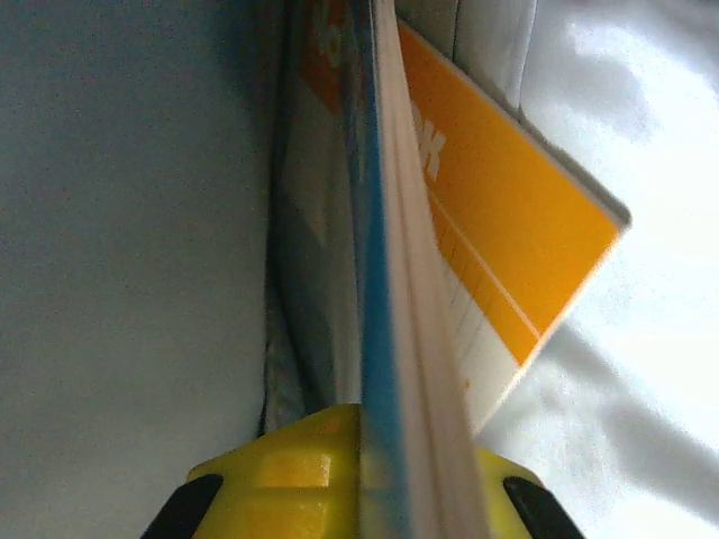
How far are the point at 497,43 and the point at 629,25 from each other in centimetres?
3.6

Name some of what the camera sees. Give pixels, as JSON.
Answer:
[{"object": "book", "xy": [399, 281]}]

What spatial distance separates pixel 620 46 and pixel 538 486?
3.51 inches

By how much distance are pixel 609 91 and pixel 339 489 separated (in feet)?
0.32

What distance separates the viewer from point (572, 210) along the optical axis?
10.7cm

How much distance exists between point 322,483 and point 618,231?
82mm

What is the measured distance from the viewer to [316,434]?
7.7 centimetres

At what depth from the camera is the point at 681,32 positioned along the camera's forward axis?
83 millimetres

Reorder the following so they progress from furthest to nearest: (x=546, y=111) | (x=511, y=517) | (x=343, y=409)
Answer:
(x=546, y=111), (x=343, y=409), (x=511, y=517)

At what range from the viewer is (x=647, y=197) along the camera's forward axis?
0.10 meters

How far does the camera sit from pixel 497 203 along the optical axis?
5.03 inches

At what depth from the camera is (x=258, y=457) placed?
0.227ft

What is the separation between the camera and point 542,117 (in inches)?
4.44

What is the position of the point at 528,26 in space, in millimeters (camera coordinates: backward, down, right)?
(-110, -61, 43)

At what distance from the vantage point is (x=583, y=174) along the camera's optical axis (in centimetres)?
10.7

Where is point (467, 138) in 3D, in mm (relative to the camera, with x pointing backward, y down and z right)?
(-132, -39, 33)

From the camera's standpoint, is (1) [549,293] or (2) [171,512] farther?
(1) [549,293]

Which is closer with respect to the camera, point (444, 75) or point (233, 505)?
point (233, 505)
